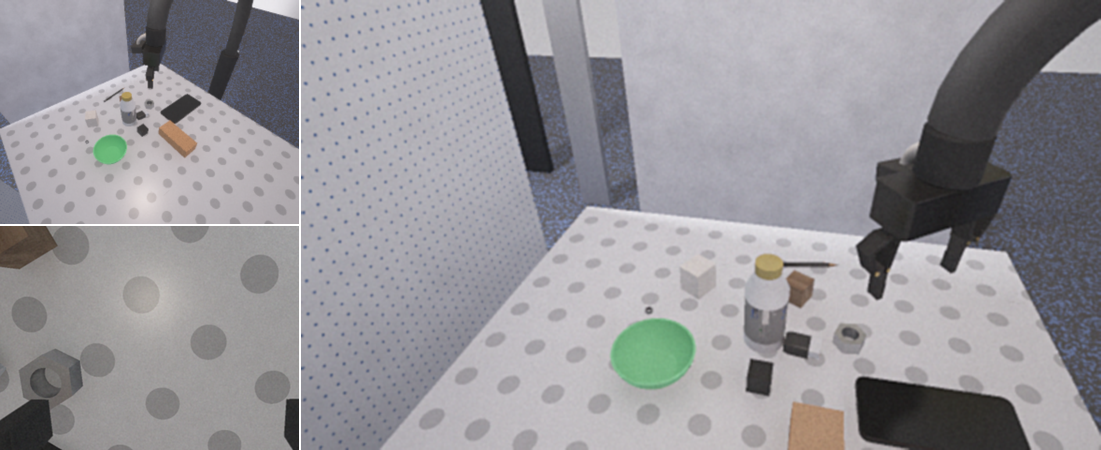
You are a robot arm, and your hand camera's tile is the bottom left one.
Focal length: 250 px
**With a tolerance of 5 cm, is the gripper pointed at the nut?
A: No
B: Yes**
A

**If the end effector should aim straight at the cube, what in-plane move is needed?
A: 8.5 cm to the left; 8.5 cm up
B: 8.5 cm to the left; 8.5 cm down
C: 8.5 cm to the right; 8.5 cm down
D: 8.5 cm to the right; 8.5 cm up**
A

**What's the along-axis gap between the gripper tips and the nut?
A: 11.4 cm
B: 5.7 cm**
B

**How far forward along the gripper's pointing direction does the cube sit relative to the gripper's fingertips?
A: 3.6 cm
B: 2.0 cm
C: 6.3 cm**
A

